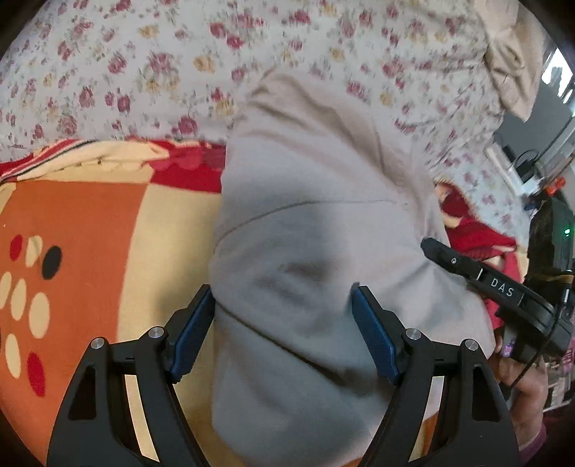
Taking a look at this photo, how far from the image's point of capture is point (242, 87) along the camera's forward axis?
0.706ft

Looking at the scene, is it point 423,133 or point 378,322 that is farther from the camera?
point 423,133

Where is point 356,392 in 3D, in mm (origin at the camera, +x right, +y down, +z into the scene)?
(37, 81, 89)

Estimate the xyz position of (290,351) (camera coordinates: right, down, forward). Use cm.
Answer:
(0.3, 5.9, 10.2)

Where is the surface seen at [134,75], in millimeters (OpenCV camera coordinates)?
(-178, -192, 166)

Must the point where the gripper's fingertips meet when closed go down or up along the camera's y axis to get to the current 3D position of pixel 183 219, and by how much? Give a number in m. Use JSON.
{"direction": "up", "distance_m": 0.049}

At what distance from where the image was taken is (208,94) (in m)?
0.209

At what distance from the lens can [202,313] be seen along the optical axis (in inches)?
3.73

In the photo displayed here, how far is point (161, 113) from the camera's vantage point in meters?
0.207

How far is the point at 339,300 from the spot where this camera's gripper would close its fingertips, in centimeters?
3.3

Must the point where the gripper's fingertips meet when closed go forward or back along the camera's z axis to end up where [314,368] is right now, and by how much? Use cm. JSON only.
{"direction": "back", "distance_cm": 3.2}

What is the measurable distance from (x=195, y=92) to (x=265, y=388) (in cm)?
28.3

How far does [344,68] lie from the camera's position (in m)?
0.234

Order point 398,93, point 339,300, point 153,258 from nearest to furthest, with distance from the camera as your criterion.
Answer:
point 339,300
point 153,258
point 398,93

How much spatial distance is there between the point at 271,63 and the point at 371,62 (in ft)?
0.523

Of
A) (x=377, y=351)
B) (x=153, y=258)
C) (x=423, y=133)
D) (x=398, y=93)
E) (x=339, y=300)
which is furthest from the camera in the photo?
(x=423, y=133)

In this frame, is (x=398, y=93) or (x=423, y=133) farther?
(x=423, y=133)

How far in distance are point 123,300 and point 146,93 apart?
0.751ft

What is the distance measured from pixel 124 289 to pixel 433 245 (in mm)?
256

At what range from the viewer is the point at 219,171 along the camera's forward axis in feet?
0.784

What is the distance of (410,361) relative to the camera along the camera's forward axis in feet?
0.195

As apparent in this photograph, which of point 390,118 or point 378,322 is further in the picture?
point 390,118

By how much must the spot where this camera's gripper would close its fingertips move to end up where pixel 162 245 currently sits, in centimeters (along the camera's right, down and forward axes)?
(-9.9, -2.7, 3.2)

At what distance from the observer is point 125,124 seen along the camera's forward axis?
19.7cm

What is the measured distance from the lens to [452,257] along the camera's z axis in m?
0.150

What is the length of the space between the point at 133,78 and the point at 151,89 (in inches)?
1.30

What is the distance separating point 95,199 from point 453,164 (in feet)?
1.899
